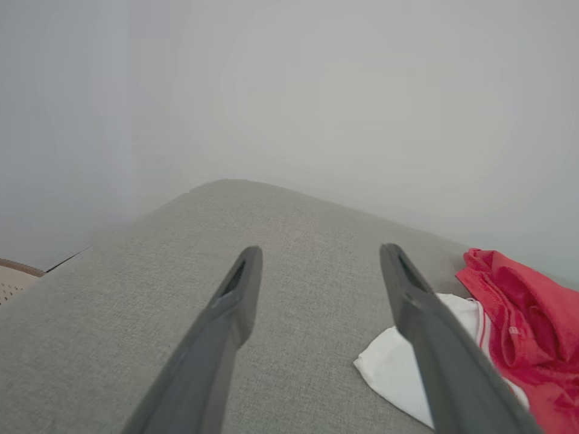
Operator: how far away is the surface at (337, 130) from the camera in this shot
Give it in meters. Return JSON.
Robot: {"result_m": 0.591}
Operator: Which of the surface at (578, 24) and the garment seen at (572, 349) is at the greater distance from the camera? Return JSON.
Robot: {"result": "surface at (578, 24)"}
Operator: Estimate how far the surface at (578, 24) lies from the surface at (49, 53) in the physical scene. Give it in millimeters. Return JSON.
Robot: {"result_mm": 913}
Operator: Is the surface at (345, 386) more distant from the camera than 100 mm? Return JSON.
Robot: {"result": true}
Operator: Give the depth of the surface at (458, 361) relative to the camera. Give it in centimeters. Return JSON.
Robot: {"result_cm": 5.8}
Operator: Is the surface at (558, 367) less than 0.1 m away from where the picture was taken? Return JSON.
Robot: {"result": false}
